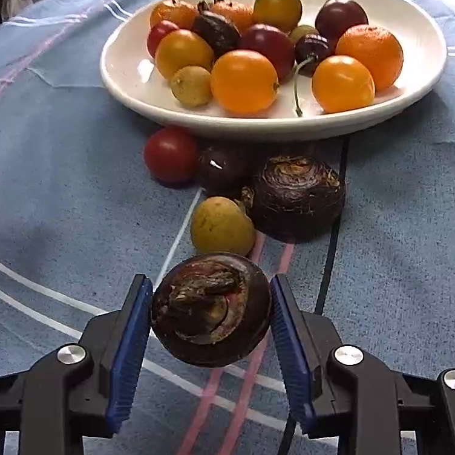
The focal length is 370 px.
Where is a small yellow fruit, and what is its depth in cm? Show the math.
Location: (221, 225)
Opposite edges: (190, 223), (254, 227)
Span in pixels = sqrt((254 - 190)^2 + (227 - 223)^2) = 64 px
Actual span ≈ 2.7 cm
Distance from the camera = focal length * actual span / span in pixels = 370 * 2.7 / 64 = 15.6 cm
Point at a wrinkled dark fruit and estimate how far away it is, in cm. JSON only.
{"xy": [210, 304], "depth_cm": 10.4}
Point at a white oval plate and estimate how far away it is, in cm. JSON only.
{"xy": [130, 74], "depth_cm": 26.8}
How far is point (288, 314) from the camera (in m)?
0.099
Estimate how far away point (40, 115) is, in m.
0.281
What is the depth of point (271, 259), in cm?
16.2
